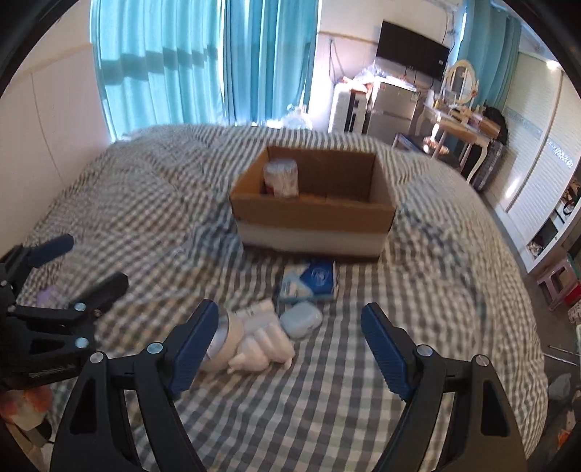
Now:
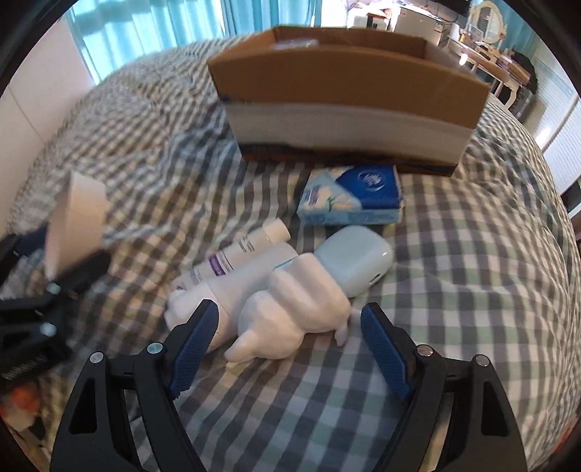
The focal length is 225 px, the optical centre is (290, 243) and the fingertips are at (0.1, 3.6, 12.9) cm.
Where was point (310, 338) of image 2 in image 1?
[271, 364]
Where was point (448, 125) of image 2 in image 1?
[370, 234]
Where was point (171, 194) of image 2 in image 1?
[199, 271]
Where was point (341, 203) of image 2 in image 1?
[303, 292]
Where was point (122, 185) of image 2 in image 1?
[163, 259]
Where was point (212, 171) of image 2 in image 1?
[224, 258]
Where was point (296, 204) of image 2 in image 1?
[277, 287]
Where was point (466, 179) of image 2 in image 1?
[389, 262]
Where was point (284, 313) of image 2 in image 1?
[259, 347]
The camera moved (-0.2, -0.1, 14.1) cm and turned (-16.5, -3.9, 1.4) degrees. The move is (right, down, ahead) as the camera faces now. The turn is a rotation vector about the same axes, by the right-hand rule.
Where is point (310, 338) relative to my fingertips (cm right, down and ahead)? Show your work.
Same point in image 1: (271, 364)
Lens distortion: too large to triangulate
Estimated depth: about 12.2 cm
Right of the camera: about 1.2 cm
Down from the camera: about 5.5 cm
From the fingertips = (right, down, depth) - fingertips = (1.2, 5.5, 12.2) - (0.1, 3.6, 12.9) = (1.1, 1.9, -0.7) cm
If I closed now, would that point be between the fingertips? maybe
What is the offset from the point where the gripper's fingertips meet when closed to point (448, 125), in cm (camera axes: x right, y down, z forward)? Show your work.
Same point in image 1: (370, 234)
Lens distortion: too large to triangulate
Estimated depth: about 12.4 cm
Right of the camera: about 12.3 cm
Down from the camera: about -9.3 cm
From the fingertips = (right, down, depth) - fingertips = (12.3, -9.3, 12.4) - (0.1, 3.6, 12.9) = (12.2, -12.9, -0.5) cm
If I closed now, would that point be between the fingertips? no
